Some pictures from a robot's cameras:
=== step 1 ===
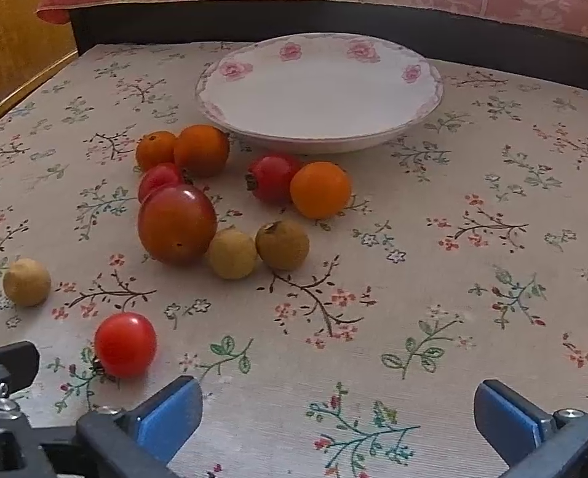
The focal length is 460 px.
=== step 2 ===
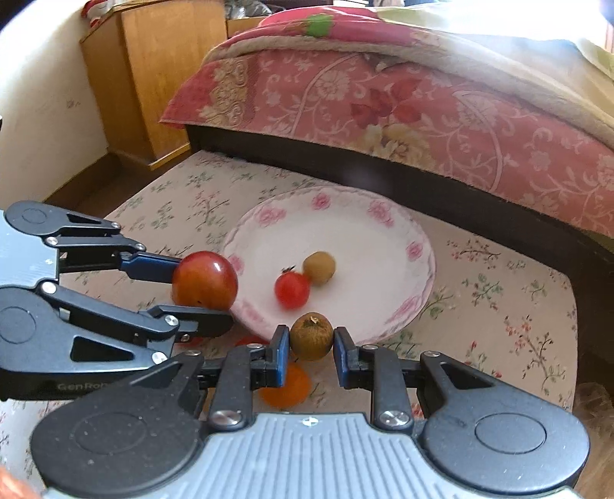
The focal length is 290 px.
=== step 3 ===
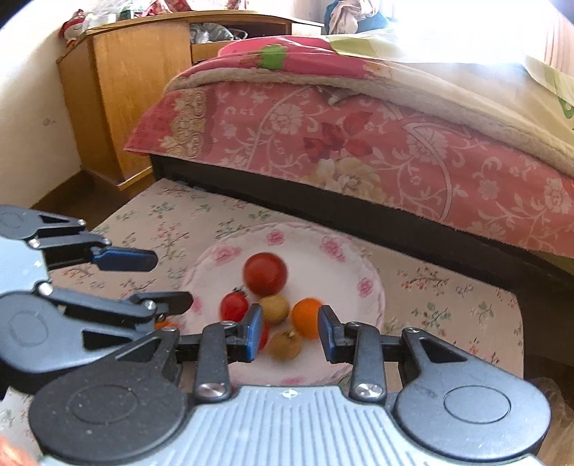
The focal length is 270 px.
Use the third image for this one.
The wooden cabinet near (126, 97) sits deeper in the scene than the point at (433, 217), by 0.32m.
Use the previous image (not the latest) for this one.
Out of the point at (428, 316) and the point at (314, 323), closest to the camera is the point at (314, 323).
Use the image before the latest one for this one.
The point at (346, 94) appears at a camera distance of 0.28m.
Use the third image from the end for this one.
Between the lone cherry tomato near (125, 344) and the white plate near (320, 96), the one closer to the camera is the lone cherry tomato.
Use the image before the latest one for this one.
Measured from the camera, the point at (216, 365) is 0.09m away.
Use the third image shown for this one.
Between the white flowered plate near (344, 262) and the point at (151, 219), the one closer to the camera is the white flowered plate near (344, 262).
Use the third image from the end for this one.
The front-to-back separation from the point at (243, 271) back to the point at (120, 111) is 0.15m.
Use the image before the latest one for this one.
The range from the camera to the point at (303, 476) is 0.04m.
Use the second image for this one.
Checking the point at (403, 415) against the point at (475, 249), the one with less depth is the point at (403, 415).
